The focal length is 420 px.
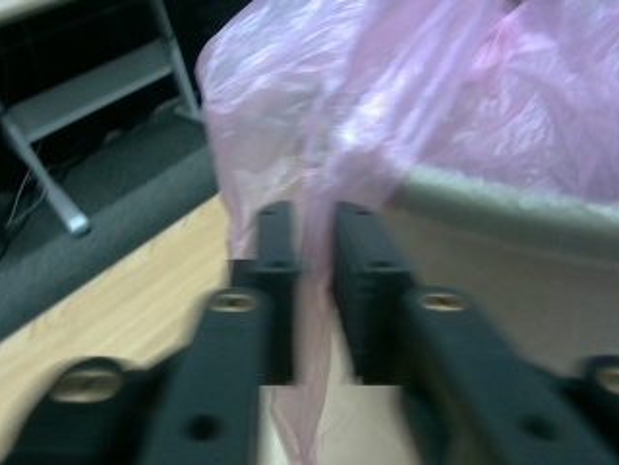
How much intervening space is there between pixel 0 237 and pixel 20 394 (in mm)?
1552

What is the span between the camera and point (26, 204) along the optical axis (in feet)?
5.426

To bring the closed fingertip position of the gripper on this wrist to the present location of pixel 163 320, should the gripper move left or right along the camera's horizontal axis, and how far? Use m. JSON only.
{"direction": "left", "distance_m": 0.119}

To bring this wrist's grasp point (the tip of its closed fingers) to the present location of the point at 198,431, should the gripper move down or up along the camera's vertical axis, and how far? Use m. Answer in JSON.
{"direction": "down", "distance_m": 0.016}

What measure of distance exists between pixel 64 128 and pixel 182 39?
2.214 feet

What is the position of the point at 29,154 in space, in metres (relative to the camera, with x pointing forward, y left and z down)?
(1.532, 1.077, -0.302)

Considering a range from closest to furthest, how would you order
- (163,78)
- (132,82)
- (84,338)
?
(84,338)
(132,82)
(163,78)

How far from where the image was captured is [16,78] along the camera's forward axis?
156.3 cm

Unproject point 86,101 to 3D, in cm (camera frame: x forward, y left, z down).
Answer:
(164.6, 91.5, -53.5)

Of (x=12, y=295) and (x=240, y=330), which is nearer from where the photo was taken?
(x=240, y=330)

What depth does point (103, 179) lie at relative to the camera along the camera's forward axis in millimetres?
1739

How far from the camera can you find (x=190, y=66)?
199.5 centimetres

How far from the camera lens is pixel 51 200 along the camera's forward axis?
1.609 metres

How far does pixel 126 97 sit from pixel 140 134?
7.26 inches

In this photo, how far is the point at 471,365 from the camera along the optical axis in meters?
0.061

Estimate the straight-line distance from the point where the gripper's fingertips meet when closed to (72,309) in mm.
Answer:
321

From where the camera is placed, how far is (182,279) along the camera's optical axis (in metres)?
0.361

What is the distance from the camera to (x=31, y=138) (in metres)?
1.532

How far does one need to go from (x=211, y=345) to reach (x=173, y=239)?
36.1cm

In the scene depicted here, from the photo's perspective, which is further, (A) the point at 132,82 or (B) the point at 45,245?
(A) the point at 132,82

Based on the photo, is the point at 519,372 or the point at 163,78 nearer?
the point at 519,372

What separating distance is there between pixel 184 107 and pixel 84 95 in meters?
0.488

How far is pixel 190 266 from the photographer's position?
1.220 ft

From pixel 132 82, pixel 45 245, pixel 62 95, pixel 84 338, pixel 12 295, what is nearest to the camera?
pixel 84 338

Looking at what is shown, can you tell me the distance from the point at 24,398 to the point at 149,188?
144.8 cm

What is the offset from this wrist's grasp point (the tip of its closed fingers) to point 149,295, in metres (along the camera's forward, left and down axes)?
(0.237, 0.139, 0.047)

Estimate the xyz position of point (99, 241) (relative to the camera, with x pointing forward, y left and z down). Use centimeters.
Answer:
(144.4, 75.0, 3.1)
